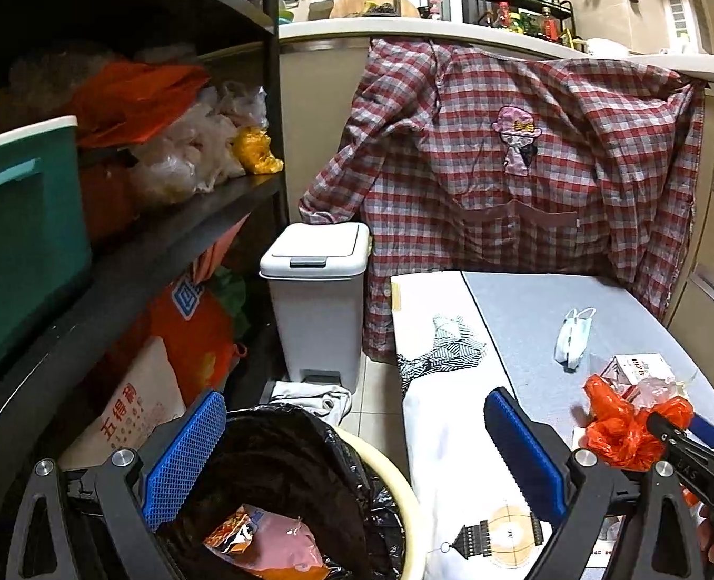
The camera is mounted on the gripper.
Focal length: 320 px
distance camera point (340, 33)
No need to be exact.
I'd estimate 55 centimeters.
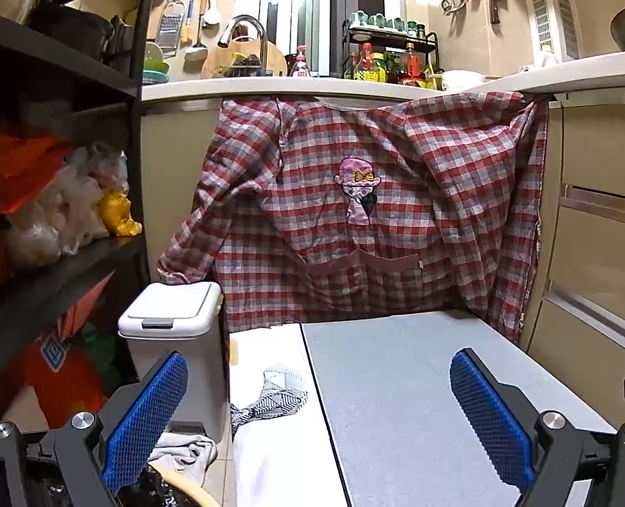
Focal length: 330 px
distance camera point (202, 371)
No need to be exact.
I'd estimate 62 centimeters.
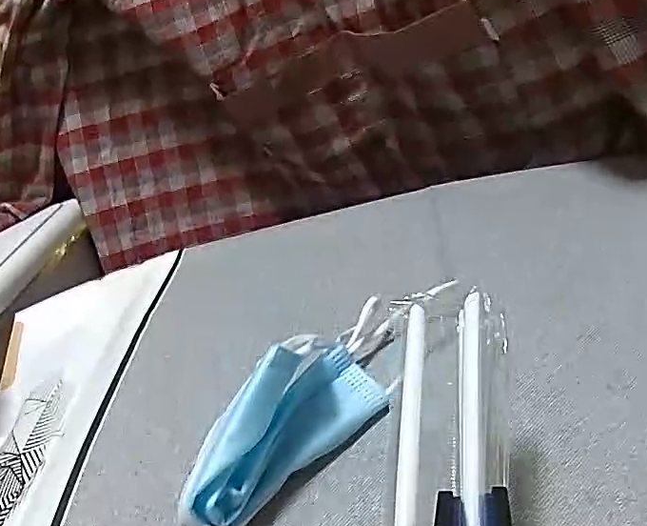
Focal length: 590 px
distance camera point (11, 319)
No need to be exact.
I'd estimate 48 centimeters.
